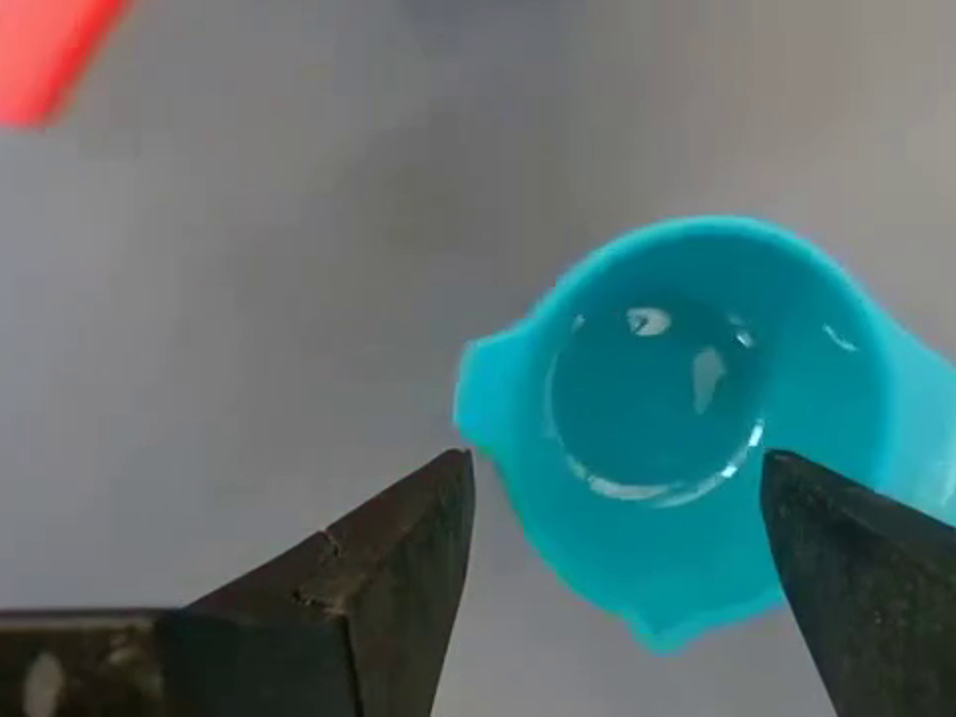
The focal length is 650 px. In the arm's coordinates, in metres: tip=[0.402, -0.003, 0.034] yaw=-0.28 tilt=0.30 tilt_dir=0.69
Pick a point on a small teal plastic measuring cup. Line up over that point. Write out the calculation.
Small teal plastic measuring cup: pixel (716, 421)
Spot straight below the gripper: (571, 424)
Error right in the image: about 0.035 m
Error up in the image: about 0.000 m
Image right, in the arm's axes = (cos(yaw), sin(yaw)) = (cos(-0.28), sin(-0.28)) = (0.961, -0.276)
Image up, in the arm's axes = (-sin(yaw), cos(yaw)) = (0.276, 0.961)
Move = error right * image right + error up * image up = 0.035 * (0.961, -0.276) + 0.000 * (0.276, 0.961) = (0.034, -0.010) m
New position = tip + move = (0.402, -0.003) + (0.034, -0.010) = (0.436, -0.013) m
Distance to move = sqrt(0.034^2 + (-0.010)^2) = 0.035 m
Lined up before moving (within 0.02 m)? 0.035 >= 0.02, so no
